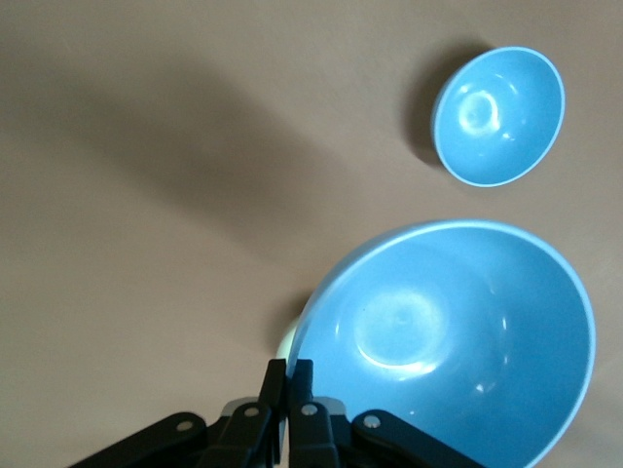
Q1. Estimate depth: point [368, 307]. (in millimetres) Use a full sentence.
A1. Relative to the camera, point [368, 307] sits at a depth of 184mm.

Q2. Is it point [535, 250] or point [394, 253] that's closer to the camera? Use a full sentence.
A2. Of point [535, 250] and point [394, 253], nearest the camera position is point [535, 250].

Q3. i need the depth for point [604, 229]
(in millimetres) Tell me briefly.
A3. Looking through the camera, point [604, 229] is about 505mm away.

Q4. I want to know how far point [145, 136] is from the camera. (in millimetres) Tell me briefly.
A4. The distance from the camera to point [145, 136] is 390mm.

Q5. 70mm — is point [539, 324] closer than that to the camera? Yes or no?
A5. no

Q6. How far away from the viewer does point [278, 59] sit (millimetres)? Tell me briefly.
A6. The scene depth at point [278, 59] is 374mm.

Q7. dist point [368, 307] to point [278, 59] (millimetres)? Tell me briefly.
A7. From point [368, 307] to point [278, 59] it is 290mm.

